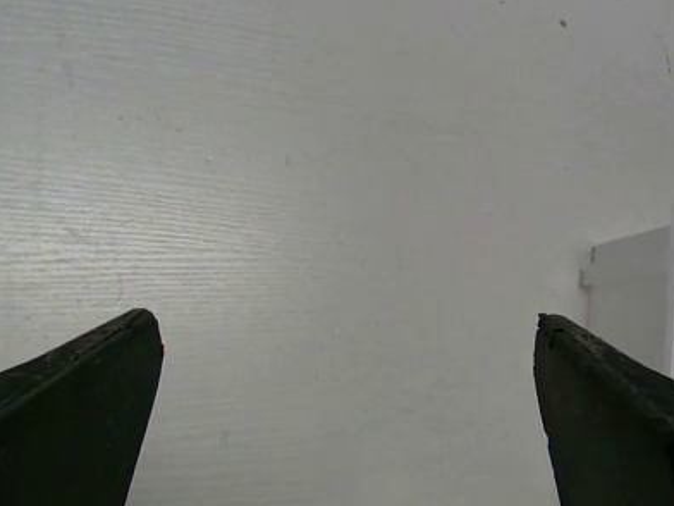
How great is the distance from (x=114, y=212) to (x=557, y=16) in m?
0.35

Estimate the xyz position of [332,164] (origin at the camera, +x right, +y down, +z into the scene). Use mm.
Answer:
(-2, -51, 390)

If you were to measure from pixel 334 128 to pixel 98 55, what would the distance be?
13.1cm

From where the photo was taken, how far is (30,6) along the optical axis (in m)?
0.34

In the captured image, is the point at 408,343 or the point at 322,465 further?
the point at 408,343

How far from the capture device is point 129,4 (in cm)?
35.7

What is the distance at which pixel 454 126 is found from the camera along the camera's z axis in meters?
0.43

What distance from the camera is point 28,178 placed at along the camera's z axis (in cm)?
32.2

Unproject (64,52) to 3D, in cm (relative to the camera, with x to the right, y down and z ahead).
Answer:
(-13.5, -9.9, 33.9)

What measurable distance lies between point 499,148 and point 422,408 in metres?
0.18

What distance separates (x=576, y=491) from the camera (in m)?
0.12

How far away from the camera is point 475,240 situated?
422mm

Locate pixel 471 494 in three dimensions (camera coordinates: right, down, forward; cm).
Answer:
(7.9, 14.1, 38.9)

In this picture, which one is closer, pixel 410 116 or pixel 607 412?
pixel 607 412

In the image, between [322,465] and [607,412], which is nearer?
[607,412]

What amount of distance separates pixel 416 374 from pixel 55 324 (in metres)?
0.19

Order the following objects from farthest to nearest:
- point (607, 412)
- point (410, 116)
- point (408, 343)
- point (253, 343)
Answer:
point (410, 116)
point (408, 343)
point (253, 343)
point (607, 412)

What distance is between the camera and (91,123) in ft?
1.11

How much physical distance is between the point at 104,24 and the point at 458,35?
22.3 cm

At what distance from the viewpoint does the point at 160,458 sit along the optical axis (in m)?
0.33

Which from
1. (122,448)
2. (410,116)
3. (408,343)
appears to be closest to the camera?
(122,448)

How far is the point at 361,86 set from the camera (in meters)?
0.41

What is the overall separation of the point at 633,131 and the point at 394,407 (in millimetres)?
288
